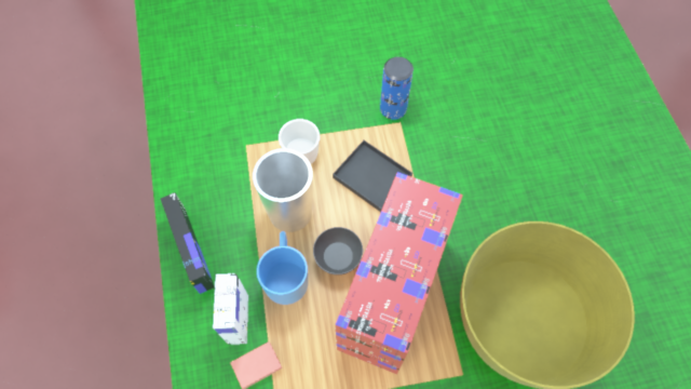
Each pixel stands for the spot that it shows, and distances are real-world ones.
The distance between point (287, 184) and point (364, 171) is 15 cm.
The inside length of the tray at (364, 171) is 11 cm.
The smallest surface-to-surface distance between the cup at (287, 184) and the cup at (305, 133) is 4 cm.
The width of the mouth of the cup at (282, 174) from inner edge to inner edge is 9 cm.
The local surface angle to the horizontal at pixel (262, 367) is 1 deg.
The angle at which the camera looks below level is 65 deg.
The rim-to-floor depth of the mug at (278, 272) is 7 cm.
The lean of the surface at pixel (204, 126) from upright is 90 deg.
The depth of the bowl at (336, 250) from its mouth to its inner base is 3 cm.
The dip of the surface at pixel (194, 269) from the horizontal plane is 0 deg.
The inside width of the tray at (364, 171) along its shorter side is 9 cm.
